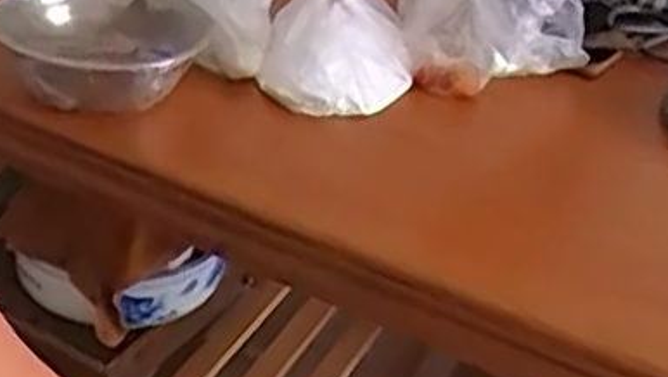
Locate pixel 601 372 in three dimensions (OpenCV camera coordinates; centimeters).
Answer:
(15.9, 11.0, 61.6)

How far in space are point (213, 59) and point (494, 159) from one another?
24.6 cm

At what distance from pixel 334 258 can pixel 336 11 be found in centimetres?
24.5

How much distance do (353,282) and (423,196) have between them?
0.449ft

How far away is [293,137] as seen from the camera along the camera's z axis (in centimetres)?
80.8

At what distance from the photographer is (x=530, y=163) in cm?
83.5

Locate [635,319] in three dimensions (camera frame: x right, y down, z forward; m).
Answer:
(0.216, 0.093, 0.741)

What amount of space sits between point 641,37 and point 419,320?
445 millimetres

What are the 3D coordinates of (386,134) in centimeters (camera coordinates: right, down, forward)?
(4.3, -4.4, 83.0)

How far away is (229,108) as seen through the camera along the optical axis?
0.82 metres

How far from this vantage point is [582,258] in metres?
0.78

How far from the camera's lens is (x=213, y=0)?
0.82 metres

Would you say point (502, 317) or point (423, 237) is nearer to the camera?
point (502, 317)

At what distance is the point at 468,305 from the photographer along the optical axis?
25.35 inches

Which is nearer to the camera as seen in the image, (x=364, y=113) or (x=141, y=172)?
(x=141, y=172)

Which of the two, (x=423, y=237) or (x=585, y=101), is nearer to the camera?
(x=423, y=237)

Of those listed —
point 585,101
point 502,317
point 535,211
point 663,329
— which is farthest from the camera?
point 585,101

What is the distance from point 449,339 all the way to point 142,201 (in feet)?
0.81

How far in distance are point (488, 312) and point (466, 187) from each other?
20.9 centimetres

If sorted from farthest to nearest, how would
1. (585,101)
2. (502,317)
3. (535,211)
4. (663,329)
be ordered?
(585,101) → (535,211) → (663,329) → (502,317)

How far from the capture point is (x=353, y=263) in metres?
0.68

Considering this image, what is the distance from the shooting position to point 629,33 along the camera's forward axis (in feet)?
3.25

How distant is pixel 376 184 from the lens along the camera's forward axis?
797 millimetres
